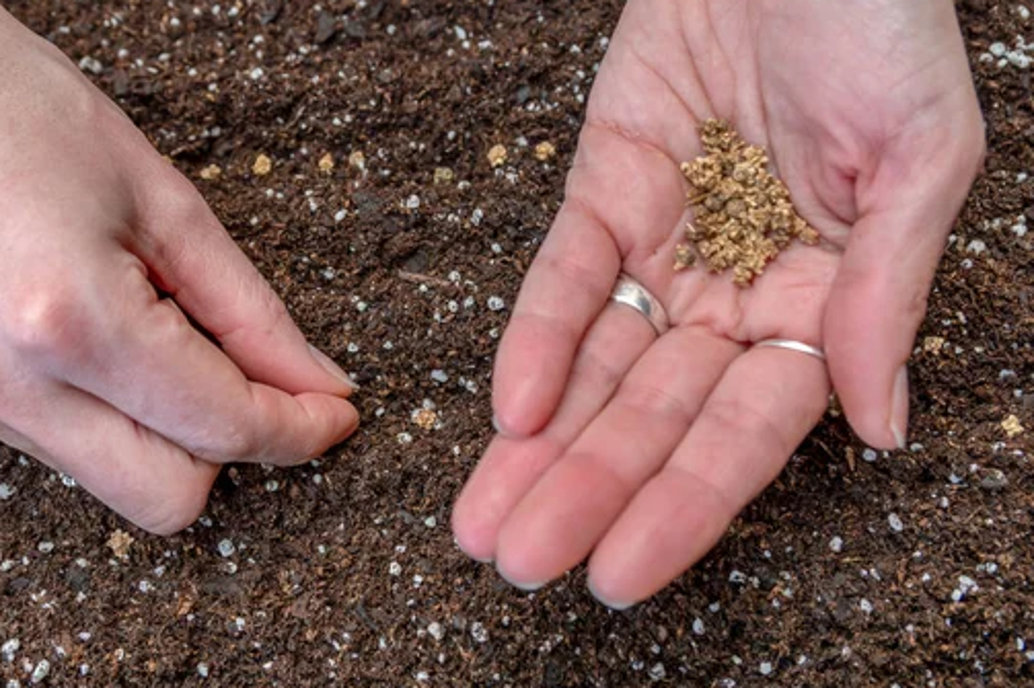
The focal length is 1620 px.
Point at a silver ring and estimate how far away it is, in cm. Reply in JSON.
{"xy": [792, 348], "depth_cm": 37.3}
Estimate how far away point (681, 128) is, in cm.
41.6
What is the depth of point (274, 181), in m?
0.455
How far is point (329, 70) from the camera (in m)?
0.469
